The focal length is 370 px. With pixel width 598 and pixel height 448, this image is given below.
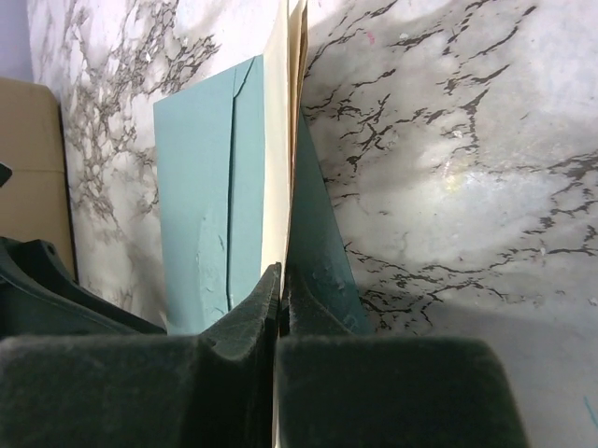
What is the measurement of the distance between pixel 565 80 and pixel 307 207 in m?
0.09

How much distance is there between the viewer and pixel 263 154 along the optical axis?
0.16 metres

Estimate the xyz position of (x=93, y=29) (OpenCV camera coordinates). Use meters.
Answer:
(-0.190, -0.180, 0.330)

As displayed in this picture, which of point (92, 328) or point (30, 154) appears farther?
point (30, 154)

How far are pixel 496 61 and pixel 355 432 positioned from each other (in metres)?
0.10

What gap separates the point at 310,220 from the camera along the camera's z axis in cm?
14.1

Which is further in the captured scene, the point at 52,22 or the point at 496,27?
the point at 52,22

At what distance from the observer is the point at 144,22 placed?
0.817ft

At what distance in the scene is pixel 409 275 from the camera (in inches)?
4.53

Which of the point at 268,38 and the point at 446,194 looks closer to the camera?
the point at 446,194

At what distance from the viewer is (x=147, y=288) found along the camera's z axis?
0.28 meters

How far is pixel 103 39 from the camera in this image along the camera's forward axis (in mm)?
315

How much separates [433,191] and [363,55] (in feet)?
0.17

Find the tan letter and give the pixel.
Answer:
[277,187]

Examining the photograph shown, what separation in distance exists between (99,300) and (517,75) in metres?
0.28

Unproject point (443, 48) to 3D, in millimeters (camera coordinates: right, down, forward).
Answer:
(40, -50, 102)

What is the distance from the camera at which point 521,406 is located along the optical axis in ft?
0.31

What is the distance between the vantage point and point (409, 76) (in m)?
0.11
